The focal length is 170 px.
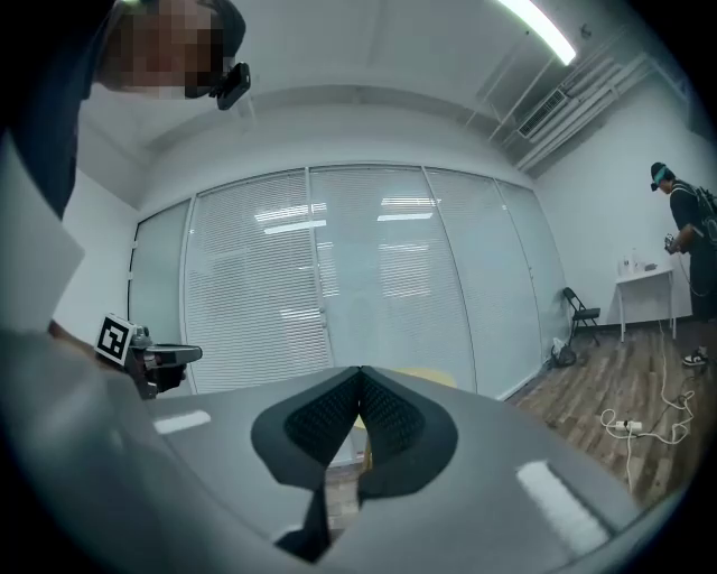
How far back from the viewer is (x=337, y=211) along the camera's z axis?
1.253 meters

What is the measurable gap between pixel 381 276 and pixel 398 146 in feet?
4.533

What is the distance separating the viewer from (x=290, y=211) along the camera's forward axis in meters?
1.202

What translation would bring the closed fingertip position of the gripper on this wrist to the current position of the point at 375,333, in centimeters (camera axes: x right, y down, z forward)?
(12.0, 28.9, 103.9)

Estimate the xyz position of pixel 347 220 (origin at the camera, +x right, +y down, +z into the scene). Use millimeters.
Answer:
(-90, -492, 1252)

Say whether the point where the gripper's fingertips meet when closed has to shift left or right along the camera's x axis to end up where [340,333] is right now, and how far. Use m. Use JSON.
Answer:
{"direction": "left", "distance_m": 0.125}

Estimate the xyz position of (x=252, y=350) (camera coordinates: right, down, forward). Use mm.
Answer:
(-734, 454, 1006)

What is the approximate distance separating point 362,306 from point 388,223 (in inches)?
26.87

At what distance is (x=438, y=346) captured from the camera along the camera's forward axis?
1.189m

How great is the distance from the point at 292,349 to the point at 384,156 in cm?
181.1

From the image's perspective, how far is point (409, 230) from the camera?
130.9 cm

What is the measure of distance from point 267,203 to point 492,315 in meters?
2.165

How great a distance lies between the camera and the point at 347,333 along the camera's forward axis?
1.119 m

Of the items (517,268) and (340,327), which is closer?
(340,327)

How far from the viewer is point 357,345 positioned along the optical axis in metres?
1.116

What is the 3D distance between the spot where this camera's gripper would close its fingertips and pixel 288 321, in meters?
1.096

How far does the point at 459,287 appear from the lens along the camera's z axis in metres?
1.291

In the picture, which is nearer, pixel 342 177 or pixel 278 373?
pixel 278 373

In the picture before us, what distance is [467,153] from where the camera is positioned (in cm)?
156.3

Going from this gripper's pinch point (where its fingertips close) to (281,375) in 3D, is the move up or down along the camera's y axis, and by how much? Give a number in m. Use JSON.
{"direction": "down", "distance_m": 0.562}

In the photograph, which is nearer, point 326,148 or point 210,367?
point 210,367

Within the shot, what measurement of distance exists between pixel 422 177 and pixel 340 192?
0.825 meters

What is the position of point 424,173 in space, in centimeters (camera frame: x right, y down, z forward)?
(62.4, -107.8, 141.3)

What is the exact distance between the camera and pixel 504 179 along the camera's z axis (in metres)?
1.590

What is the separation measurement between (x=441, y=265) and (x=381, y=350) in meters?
0.826
